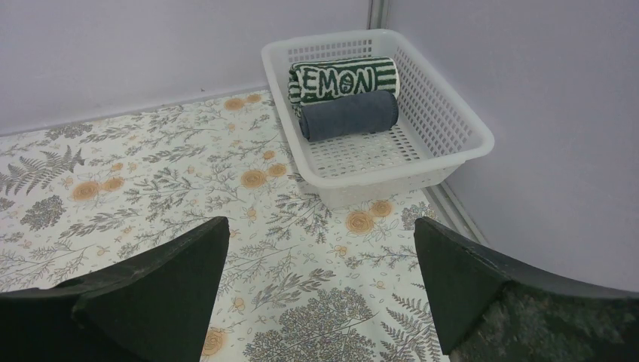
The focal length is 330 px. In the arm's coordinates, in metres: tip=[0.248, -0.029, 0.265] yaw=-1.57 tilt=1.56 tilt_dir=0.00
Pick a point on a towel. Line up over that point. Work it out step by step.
Towel: pixel (362, 113)
Spot straight below the gripper: (325, 354)
Gap right in the image ≈ 0.062 m
Gap up in the image ≈ 0.349 m
Image right, in the arm's axes = (cos(yaw), sin(yaw)) = (cos(-1.57), sin(-1.57)) = (0.001, -1.000)
Image up, in the arm's axes = (-sin(yaw), cos(yaw)) = (1.000, 0.001)
Move = gap right · image right + gap up · image up = 0.062 · (0.001, -1.000) + 0.349 · (1.000, 0.001) = (0.349, -0.062) m
New position = tip + move = (0.248, -0.029) + (0.349, -0.062) = (0.597, -0.091) m
Distance to move = √(0.349² + (-0.062)²) = 0.354 m
Lined up to begin with (within 0.02 m)? 0.354 ≥ 0.02, so no
